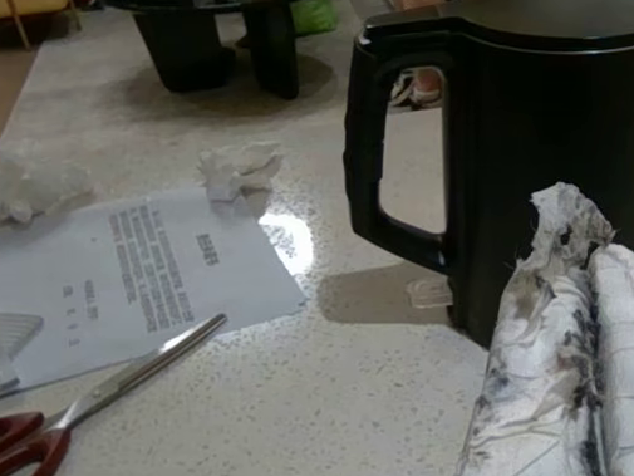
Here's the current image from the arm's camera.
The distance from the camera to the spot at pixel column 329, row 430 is 43.6 centimeters.
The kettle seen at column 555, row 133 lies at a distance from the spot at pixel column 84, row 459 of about 29.0 centimeters.
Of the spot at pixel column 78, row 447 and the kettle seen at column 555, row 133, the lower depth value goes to the kettle seen at column 555, row 133.
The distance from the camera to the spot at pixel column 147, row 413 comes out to 46.9 centimeters.
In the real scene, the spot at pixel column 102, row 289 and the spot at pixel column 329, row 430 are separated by 21.7 centimeters, point to point.
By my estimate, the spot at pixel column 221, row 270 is 58.7 centimeters from the camera.
